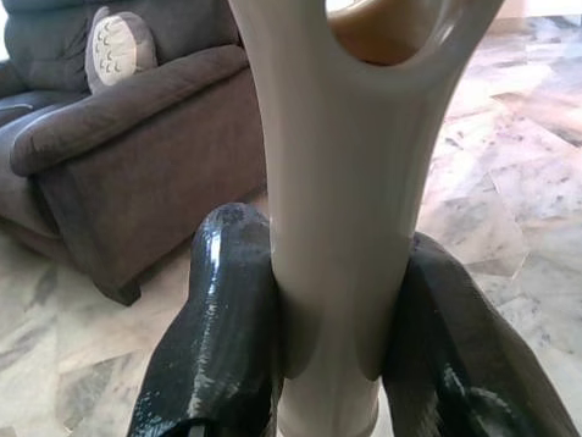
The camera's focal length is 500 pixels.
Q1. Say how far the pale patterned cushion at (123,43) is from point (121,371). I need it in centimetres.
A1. Point (121,371) lies at a distance from the pale patterned cushion at (123,43) of about 89.3 centimeters.

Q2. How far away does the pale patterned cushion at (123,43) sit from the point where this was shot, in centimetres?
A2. The camera is separated from the pale patterned cushion at (123,43) by 139.5 centimeters.

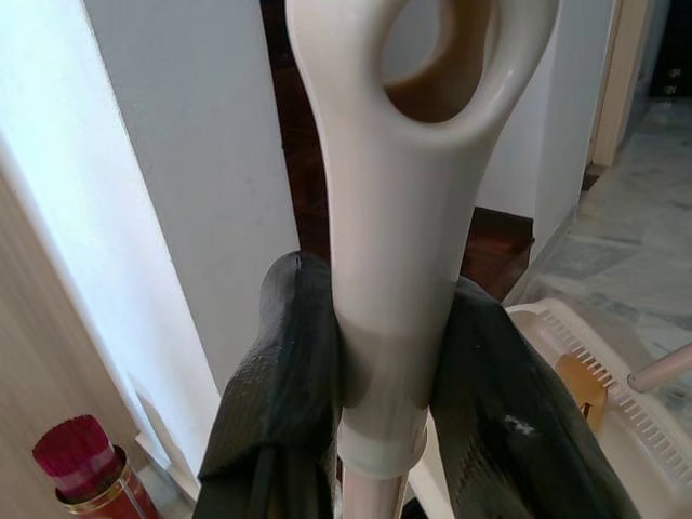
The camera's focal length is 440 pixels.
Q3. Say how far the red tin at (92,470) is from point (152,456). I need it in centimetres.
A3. Point (152,456) lies at a distance from the red tin at (92,470) of about 21.1 centimeters.

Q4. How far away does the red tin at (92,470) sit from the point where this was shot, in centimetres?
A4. The camera is separated from the red tin at (92,470) by 69.4 centimeters.

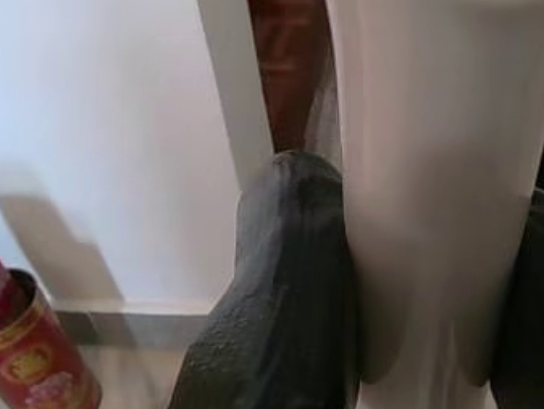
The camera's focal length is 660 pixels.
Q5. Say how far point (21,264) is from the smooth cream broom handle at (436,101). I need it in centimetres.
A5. The smooth cream broom handle at (436,101) lies at a distance from point (21,264) of about 98.1 centimeters.

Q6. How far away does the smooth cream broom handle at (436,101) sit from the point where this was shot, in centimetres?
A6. The camera is separated from the smooth cream broom handle at (436,101) by 5.7 centimeters.

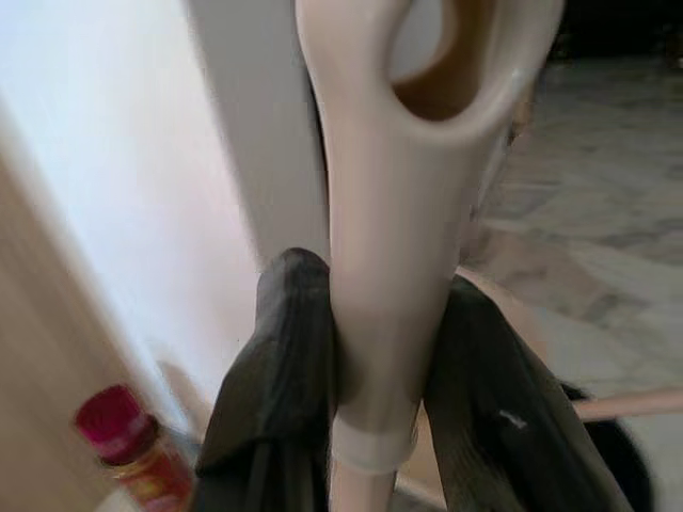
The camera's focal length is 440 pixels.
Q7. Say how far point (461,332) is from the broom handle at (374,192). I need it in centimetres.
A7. The broom handle at (374,192) lies at a distance from point (461,332) of about 2.9 centimeters.

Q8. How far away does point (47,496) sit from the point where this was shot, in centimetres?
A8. The camera is separated from point (47,496) by 79.9 centimeters.

